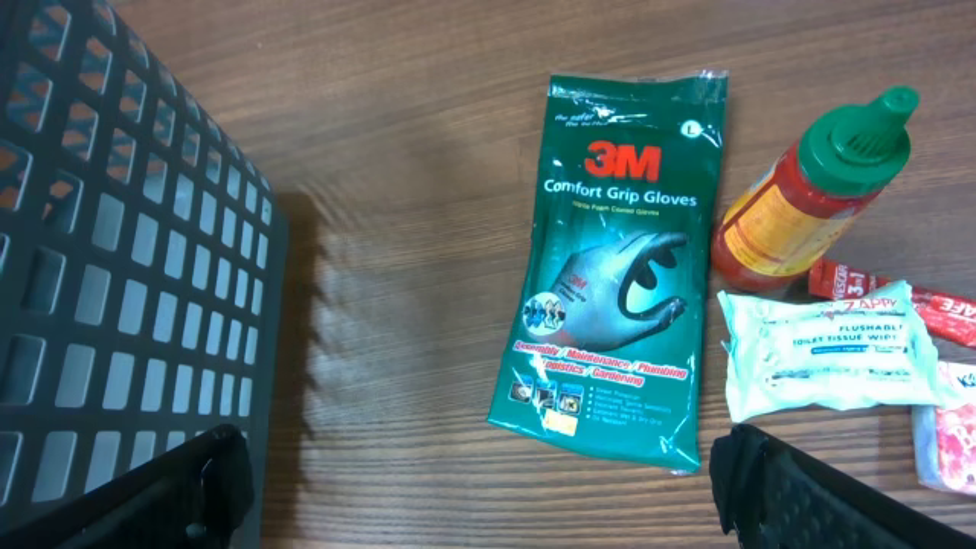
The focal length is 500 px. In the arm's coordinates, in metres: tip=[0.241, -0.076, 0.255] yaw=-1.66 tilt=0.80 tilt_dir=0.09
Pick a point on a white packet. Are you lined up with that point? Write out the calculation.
White packet: at (842, 356)
Where the gripper would land, going straight down: (555, 448)
Gap right in the picture ≈ 0.176 m
Gap up in the picture ≈ 0.053 m
Picture right, in the arm's axes = (cos(yaw), sin(yaw)) = (cos(-1.66), sin(-1.66)) = (-0.089, -0.996)
Picture up, in the arm's axes = (-sin(yaw), cos(yaw)) = (0.996, -0.089)
Move = gap right × picture right + gap up × picture up = 0.176 × (-0.089, -0.996) + 0.053 × (0.996, -0.089) = (0.037, -0.180) m
Goal = tip + move = (0.241, -0.076) + (0.037, -0.180) = (0.278, -0.256) m
Distance to move = √(0.037² + (-0.180)²) = 0.184 m
Lined up (within 0.02 m)? 0.184 ≥ 0.02, so no
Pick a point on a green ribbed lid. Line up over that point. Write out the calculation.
Green ribbed lid: at (856, 145)
Where the gripper would land, going straight down: (555, 448)
Gap right in the picture ≈ 0.141 m
Gap up in the picture ≈ 0.123 m
Picture right, in the arm's axes = (cos(yaw), sin(yaw)) = (cos(-1.66), sin(-1.66)) = (-0.089, -0.996)
Picture up, in the arm's axes = (-sin(yaw), cos(yaw)) = (0.996, -0.089)
Move = gap right × picture right + gap up × picture up = 0.141 × (-0.089, -0.996) + 0.123 × (0.996, -0.089) = (0.110, -0.151) m
Goal = tip + move = (0.241, -0.076) + (0.110, -0.151) = (0.351, -0.227) m
Distance to move = √(0.110² + (-0.151)²) = 0.187 m
Lined up before the move (within 0.02 m)? 0.187 ≥ 0.02, so no
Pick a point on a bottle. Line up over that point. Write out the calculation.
Bottle: at (790, 215)
Where the gripper would land, going straight down: (555, 448)
Gap right in the picture ≈ 0.130 m
Gap up in the picture ≈ 0.114 m
Picture right, in the arm's axes = (cos(yaw), sin(yaw)) = (cos(-1.66), sin(-1.66)) = (-0.089, -0.996)
Picture up, in the arm's axes = (-sin(yaw), cos(yaw)) = (0.996, -0.089)
Move = gap right × picture right + gap up × picture up = 0.130 × (-0.089, -0.996) + 0.114 × (0.996, -0.089) = (0.102, -0.140) m
Goal = tip + move = (0.241, -0.076) + (0.102, -0.140) = (0.343, -0.216) m
Distance to move = √(0.102² + (-0.140)²) = 0.173 m
Lined up before the move (within 0.02 m)? 0.173 ≥ 0.02, so no
